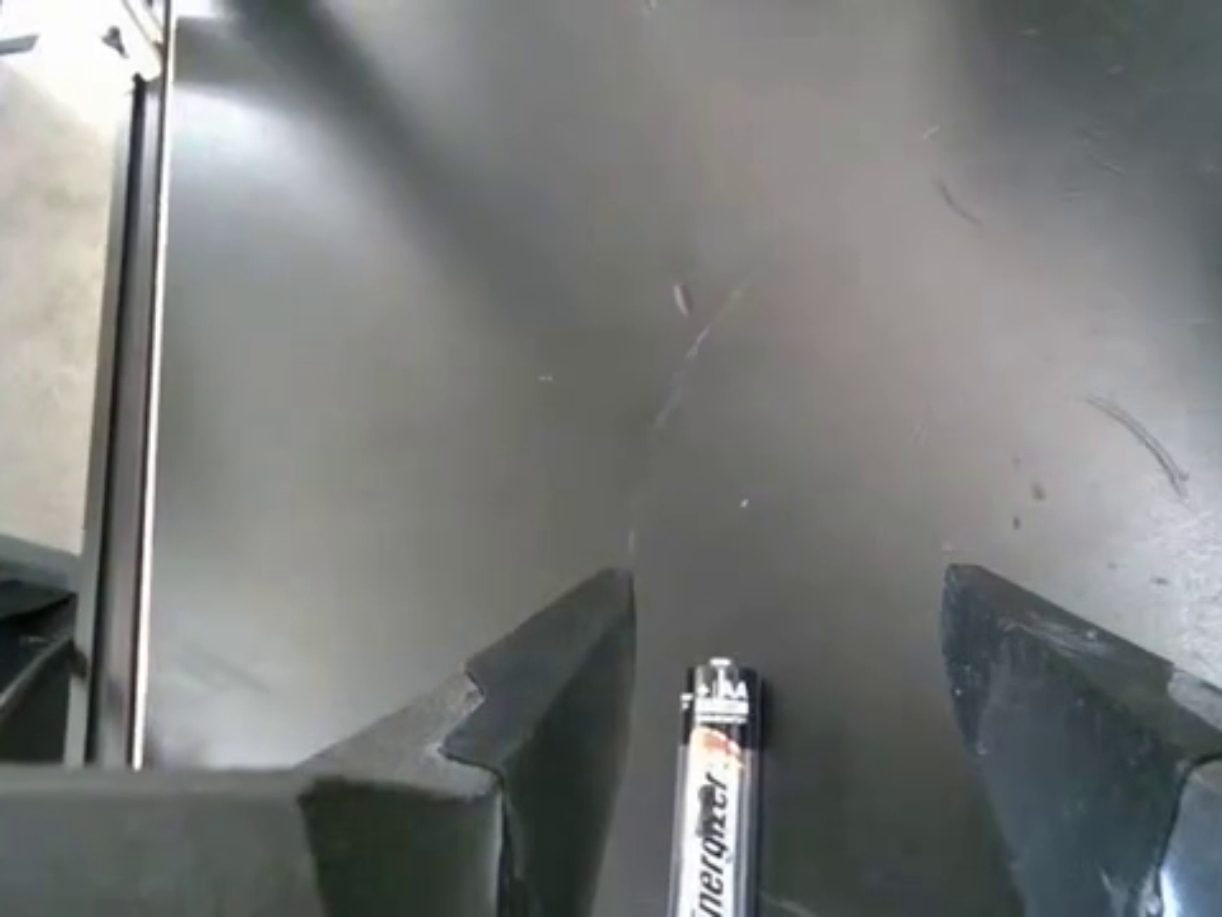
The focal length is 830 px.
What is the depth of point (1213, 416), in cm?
15.2
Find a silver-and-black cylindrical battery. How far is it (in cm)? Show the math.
Location: (716, 778)
Edge pixels: (677, 787), (756, 790)
Size in pixels = √((756 - 677)² + (790 - 787)²) = 79 px
True size ≈ 1.4 cm
Depth = focal length · true size / size in pixels = 830 · 1.4 / 79 = 14.7 cm
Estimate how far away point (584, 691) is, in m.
0.081
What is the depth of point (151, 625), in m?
0.217
